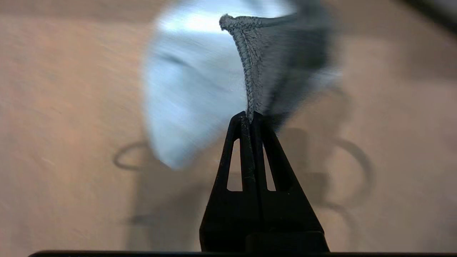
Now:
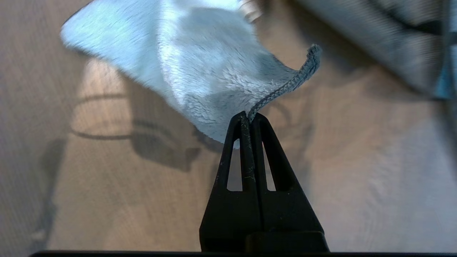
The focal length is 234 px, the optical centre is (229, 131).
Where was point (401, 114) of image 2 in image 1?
out of view
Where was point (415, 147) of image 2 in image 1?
out of view
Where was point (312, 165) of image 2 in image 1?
out of view
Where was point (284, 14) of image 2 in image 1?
out of view
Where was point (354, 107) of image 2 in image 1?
out of view
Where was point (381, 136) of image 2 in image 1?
out of view
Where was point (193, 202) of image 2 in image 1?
out of view
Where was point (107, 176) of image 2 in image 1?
out of view
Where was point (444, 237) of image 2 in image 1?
out of view
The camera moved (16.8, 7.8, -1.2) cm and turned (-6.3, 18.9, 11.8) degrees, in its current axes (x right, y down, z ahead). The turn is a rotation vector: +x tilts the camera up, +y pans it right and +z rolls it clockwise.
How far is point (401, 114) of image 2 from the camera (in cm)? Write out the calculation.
Match in image 1: out of view, so can't triangulate
Depth by eye ≈ 37.7 cm
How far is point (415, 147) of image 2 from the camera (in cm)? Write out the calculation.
Match in image 1: out of view, so can't triangulate
Depth by eye ≈ 40.8 cm
